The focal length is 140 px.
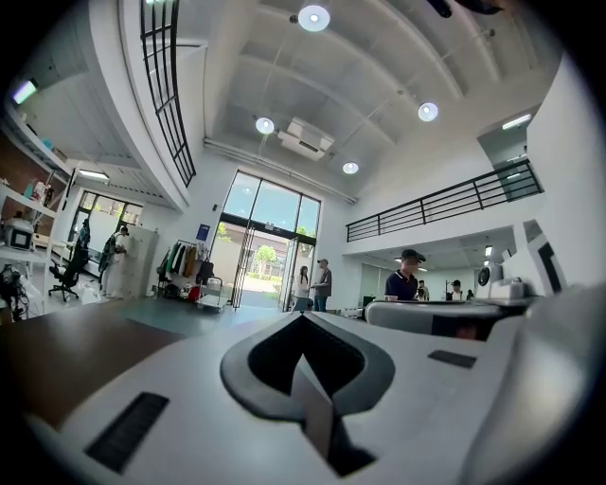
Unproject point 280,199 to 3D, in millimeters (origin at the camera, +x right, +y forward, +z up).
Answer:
(-735, 5022, 1576)

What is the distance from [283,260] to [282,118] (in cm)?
463.9

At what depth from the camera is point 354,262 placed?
220.47 inches

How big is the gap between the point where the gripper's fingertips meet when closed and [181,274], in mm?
3868

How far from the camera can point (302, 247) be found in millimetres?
5043

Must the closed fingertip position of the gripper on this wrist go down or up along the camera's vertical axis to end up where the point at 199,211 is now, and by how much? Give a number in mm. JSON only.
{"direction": "up", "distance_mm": 923}

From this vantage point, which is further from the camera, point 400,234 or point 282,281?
point 282,281

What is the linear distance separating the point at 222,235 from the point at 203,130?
3188 millimetres

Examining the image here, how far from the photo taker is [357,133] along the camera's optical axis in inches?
150.25

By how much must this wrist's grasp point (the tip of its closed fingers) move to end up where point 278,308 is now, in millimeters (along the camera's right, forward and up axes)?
(-708, 4143, -2031)

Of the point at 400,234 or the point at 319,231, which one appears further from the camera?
the point at 319,231

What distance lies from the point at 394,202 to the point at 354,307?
4.147 m

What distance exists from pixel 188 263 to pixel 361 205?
19.579ft

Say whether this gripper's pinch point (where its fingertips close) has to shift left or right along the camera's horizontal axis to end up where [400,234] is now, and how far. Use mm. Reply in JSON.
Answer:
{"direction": "right", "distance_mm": 2814}

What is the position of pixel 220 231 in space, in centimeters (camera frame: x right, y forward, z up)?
(-240.5, 390.9, 33.0)

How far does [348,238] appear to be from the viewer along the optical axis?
5543 mm

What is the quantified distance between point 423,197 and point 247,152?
208.99 inches

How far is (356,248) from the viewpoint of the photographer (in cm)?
492.1

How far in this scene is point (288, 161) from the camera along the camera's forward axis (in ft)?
15.499

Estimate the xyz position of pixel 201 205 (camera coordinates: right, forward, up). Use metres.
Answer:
(-2.836, 3.508, 1.072)

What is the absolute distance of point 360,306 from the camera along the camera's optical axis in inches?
210.44

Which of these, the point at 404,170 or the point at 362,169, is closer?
the point at 404,170

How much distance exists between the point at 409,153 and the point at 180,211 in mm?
7057

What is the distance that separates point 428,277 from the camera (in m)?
5.490

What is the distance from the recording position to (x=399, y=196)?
3.805m
